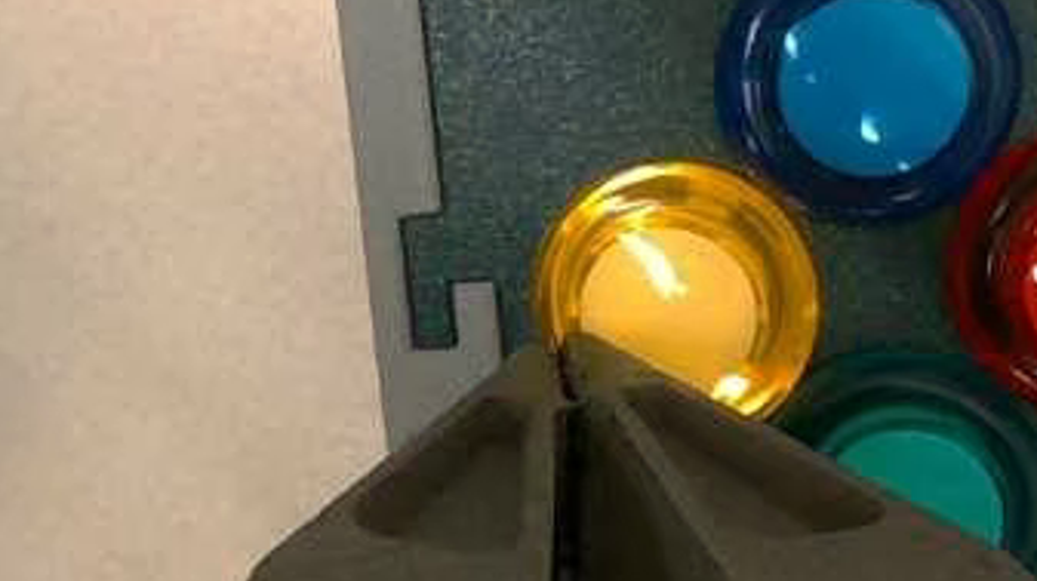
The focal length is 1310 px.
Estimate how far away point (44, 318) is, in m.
0.261
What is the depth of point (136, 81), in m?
0.253
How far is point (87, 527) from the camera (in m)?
0.264
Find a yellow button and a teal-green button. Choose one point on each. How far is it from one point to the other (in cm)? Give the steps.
Yellow button: at (678, 284), depth ≈ 14.8 cm
Teal-green button: at (924, 459), depth ≈ 14.4 cm
Gap in the image plane ≈ 3.3 cm
Depth gap = 14.8 - 14.4 = 0.4 cm
Distance = √(gap in the image plane² + depth gap²) = √(3.3² + 0.4²) = 3.3 cm
